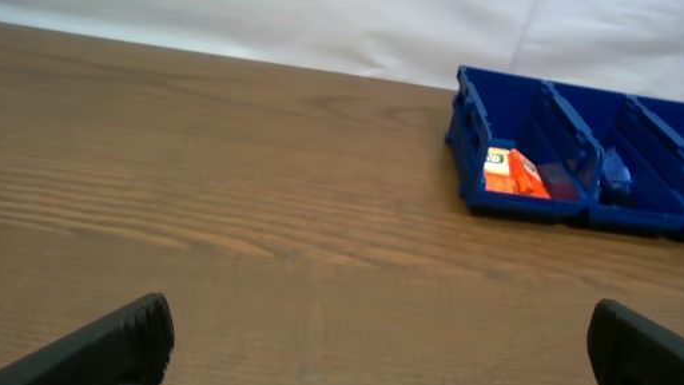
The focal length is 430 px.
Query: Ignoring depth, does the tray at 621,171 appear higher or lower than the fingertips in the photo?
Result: Higher.
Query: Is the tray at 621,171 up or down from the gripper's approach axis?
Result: Down.
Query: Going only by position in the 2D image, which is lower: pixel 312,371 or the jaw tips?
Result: Pixel 312,371.
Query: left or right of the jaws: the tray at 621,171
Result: Right.
